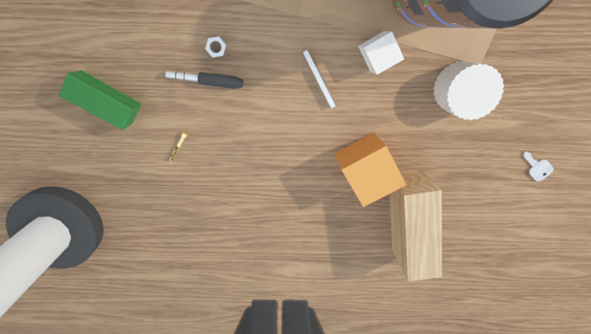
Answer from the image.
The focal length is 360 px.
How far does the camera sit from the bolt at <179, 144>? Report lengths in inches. around 13.5 in
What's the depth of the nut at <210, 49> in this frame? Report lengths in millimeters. around 309 mm
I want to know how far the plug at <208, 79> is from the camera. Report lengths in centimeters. around 31.6 cm
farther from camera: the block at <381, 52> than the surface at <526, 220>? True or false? false
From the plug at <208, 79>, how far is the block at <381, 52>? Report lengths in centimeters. around 15.1 cm
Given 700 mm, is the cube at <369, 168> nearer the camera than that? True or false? true
